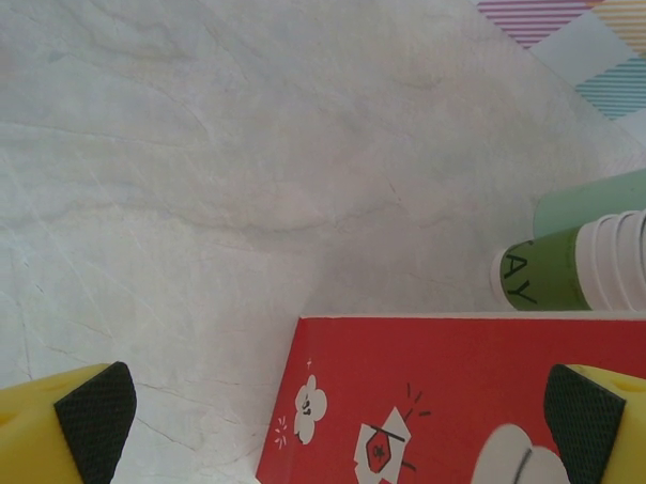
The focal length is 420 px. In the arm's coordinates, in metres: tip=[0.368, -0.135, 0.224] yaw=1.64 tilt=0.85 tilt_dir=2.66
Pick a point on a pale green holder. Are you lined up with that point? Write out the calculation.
Pale green holder: pixel (611, 196)
Where the gripper would land if lowered vertically: (174, 351)
Gap right in the picture ≈ 0.361 m
Gap up in the picture ≈ 0.132 m
Picture right, in the arm's axes = (cos(yaw), sin(yaw)) = (cos(1.64), sin(1.64)) = (-0.069, 0.998)
Picture up, in the arm's axes = (-sin(yaw), cos(yaw)) = (-0.998, -0.069)
Move = gap right * picture right + gap up * picture up = 0.361 * (-0.069, 0.998) + 0.132 * (-0.998, -0.069) = (-0.157, 0.351) m
Target = tip + move = (0.368, -0.135) + (-0.157, 0.351) = (0.211, 0.216) m
Length of the move = sqrt((-0.157)^2 + 0.351^2) = 0.385 m
Lined up (within 0.02 m)? 0.385 >= 0.02, so no
